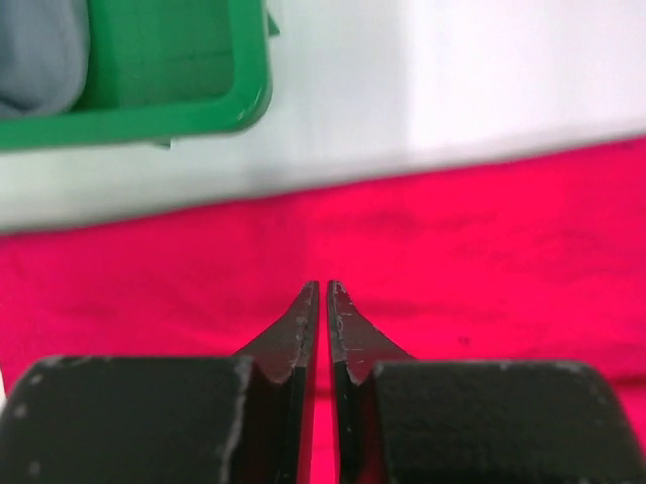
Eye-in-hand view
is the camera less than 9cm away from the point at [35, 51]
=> no
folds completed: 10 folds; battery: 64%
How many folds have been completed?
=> 10 folds have been completed.
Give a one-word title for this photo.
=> Gripper
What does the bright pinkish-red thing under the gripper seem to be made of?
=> It seems to be made of fabric.
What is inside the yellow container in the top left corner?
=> The container in the top left is green, not yellow, and a greyish-blue item is inside it.
